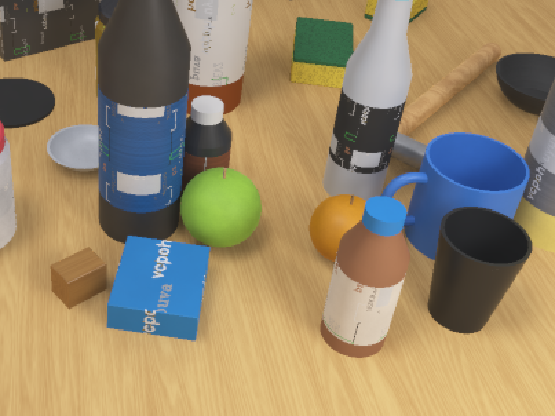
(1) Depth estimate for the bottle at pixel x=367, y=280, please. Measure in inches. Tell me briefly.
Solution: Seen from the camera, the bottle at pixel x=367, y=280 lies at a depth of 24.4 inches.
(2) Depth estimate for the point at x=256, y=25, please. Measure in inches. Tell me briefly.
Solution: Seen from the camera, the point at x=256, y=25 lies at a depth of 43.2 inches.
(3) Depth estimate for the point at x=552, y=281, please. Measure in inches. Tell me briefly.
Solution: Seen from the camera, the point at x=552, y=281 lies at a depth of 30.6 inches.
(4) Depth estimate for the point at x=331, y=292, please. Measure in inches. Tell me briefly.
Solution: Seen from the camera, the point at x=331, y=292 lies at a depth of 25.8 inches.
